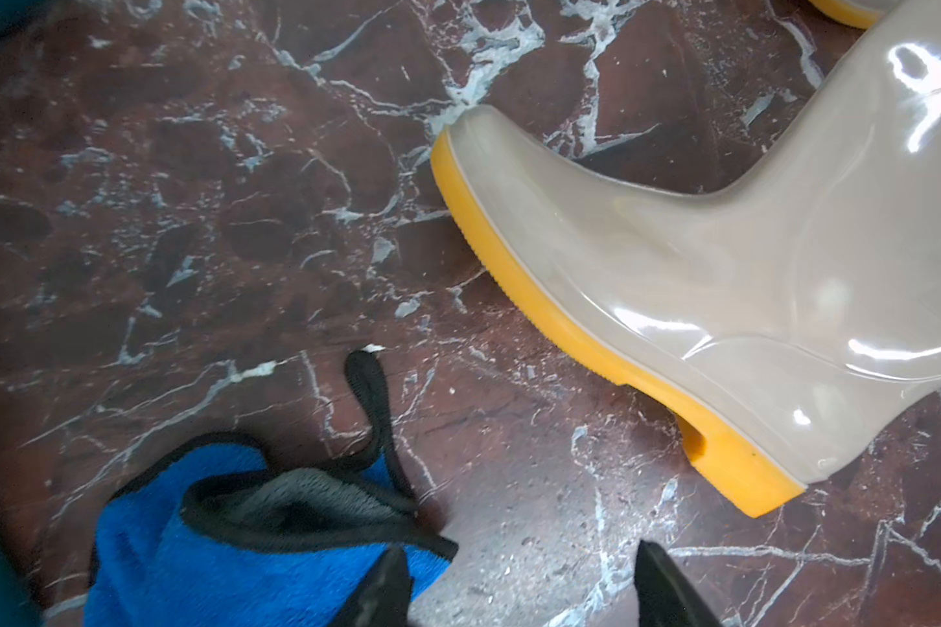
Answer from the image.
Please find the distance between the cloth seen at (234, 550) and the gripper's fingertips. I need it in cm.
roughly 12.0 cm
Which direction, left or right, aligns the end effector with the yellow sole seen at (723, 455)?
right
